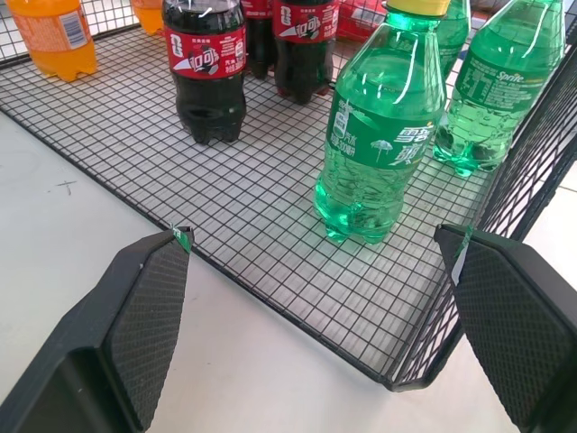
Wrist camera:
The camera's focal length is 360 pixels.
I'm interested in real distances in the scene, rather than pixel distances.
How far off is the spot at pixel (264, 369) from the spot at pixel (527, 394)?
About 155 mm.
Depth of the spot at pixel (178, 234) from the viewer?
It's about 95 mm away.
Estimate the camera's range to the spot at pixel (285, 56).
Depth: 334 mm.
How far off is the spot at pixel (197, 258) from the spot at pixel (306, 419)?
Just about 122 mm.
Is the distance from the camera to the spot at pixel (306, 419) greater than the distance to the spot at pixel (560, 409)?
yep
